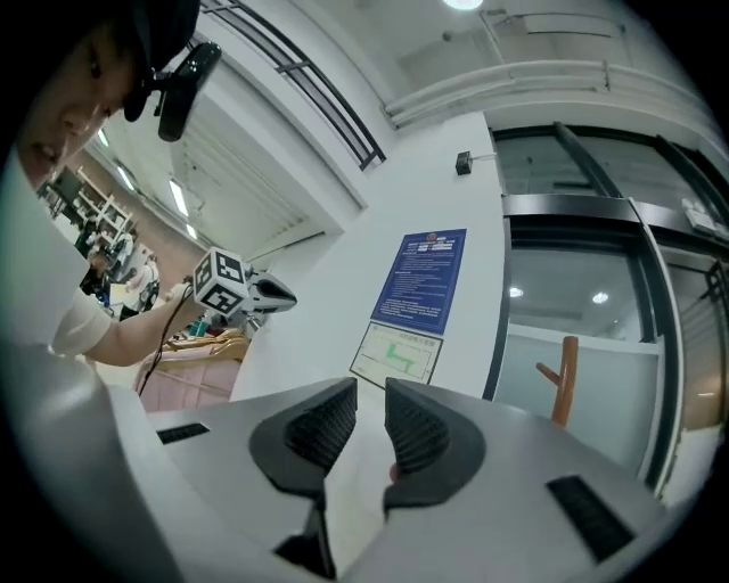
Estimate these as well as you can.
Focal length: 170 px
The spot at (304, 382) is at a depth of 71.0 centimetres.
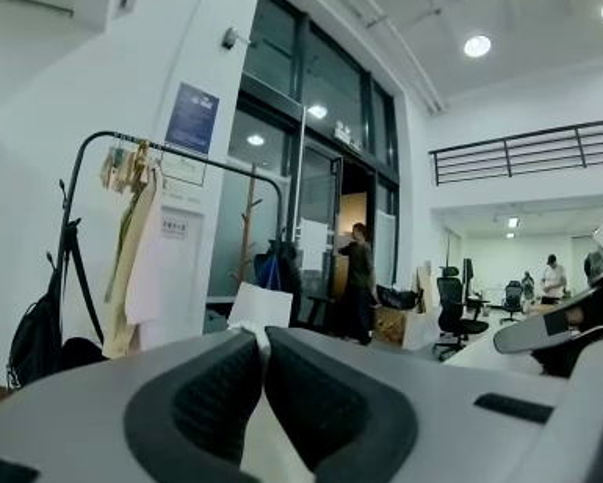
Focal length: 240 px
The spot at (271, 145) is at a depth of 234.9 centimetres.
